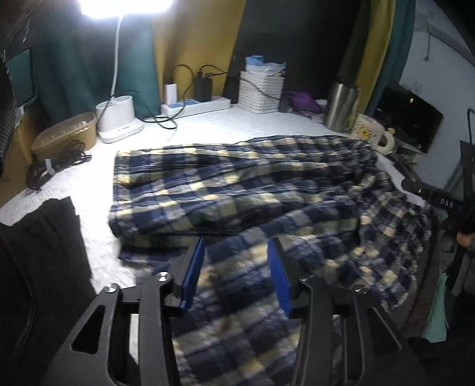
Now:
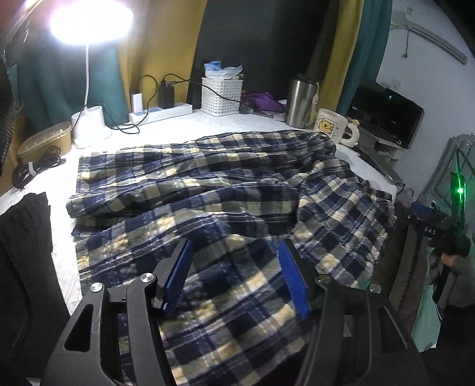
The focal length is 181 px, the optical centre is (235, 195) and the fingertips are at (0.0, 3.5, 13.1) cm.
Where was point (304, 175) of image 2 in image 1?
[359, 188]
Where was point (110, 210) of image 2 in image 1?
[173, 229]
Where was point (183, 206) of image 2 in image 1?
[277, 230]
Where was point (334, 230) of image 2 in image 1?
[389, 246]
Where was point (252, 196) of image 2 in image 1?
[332, 215]
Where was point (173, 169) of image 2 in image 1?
[234, 176]
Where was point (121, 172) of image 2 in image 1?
[170, 176]
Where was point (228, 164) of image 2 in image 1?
[291, 173]
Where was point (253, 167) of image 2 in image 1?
[313, 178]
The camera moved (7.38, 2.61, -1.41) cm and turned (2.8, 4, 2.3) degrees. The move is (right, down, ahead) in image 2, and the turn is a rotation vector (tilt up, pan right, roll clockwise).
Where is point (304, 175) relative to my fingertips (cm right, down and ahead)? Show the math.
Same point in image 1: (359, 188)
Lens distortion: too large to triangulate
Estimated depth ≈ 27.3 cm
Right of the camera ≈ 10.9 cm
Down from the camera ≈ -3.2 cm
From the fingertips = (right, down, depth) - fingertips = (10.9, -3.2, 27.3) - (0.0, 3.5, 13.1) = (10.9, -6.7, 14.2) cm
Between the fingers? no
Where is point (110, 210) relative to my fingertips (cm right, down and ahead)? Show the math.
Same point in image 1: (173, 229)
Lens distortion: too large to triangulate
Estimated depth ≈ 17.2 cm
Right of the camera ≈ -14.4 cm
Down from the camera ≈ 1.7 cm
From the fingertips = (right, down, depth) - fingertips = (-14.4, 1.7, 17.2) - (0.0, 3.5, 13.1) = (-14.4, -1.8, 4.1) cm
Between the fingers? no
